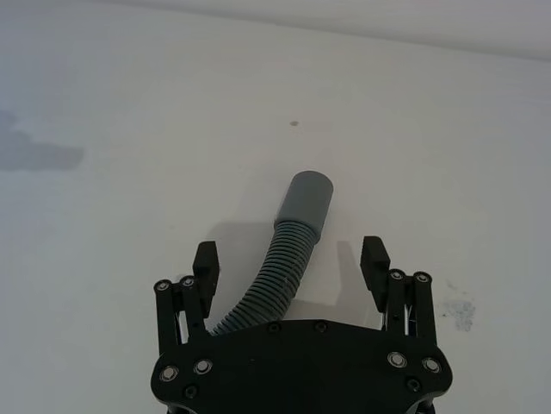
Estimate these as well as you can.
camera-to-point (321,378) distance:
9.8 cm.
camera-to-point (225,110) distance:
29.0 cm.
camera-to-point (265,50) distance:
33.4 cm.
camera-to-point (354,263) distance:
20.5 cm.
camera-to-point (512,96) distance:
28.8 cm.
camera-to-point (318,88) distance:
30.2 cm.
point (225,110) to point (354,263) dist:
17.1 cm.
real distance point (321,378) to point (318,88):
25.8 cm.
